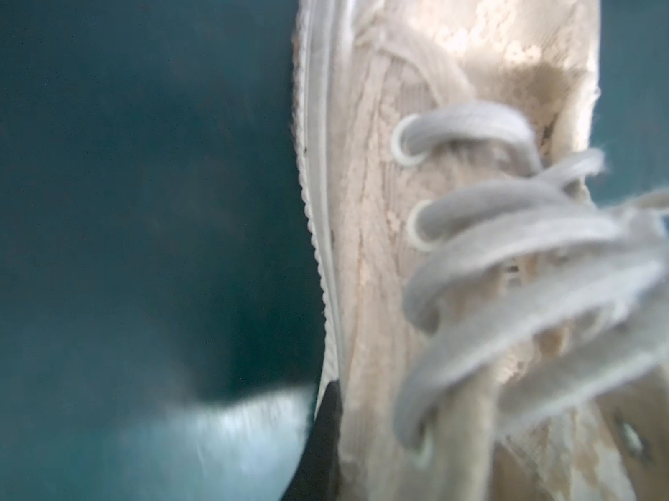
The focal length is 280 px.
Query: The spot at pixel (39, 294) closer than 5.5 centimeters to the lens?
(A) Yes
(B) No
Result: B
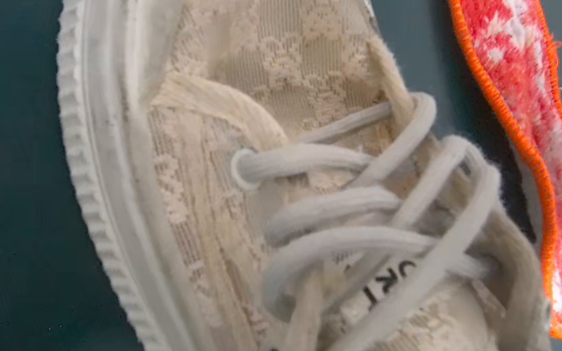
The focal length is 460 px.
Query: The spot at pixel (81, 64) closer than 8 centimeters to the lens?
(A) No
(B) Yes
Result: A
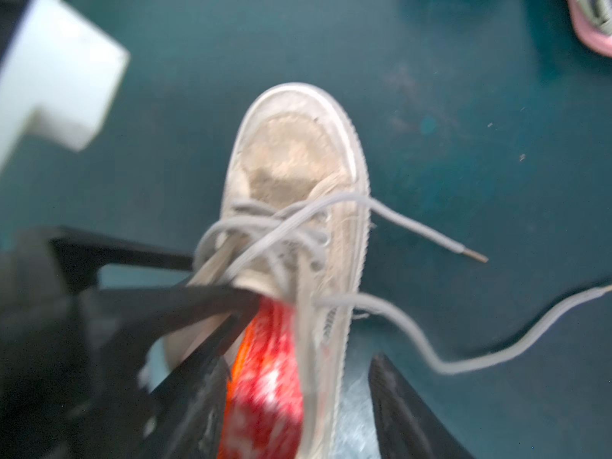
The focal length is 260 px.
Query: The spot at pixel (367, 423) closer than 10 centimeters to the lens?
(A) Yes
(B) No
Result: B
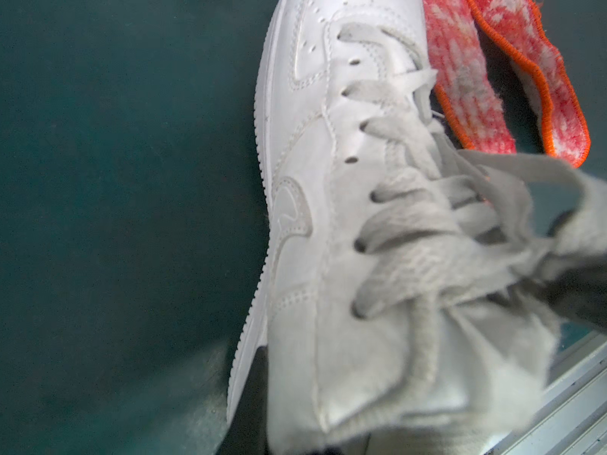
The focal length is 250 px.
Query: The spot at pixel (275, 96) closer than 4.7 centimeters to the lens?
(A) Yes
(B) No
Result: B
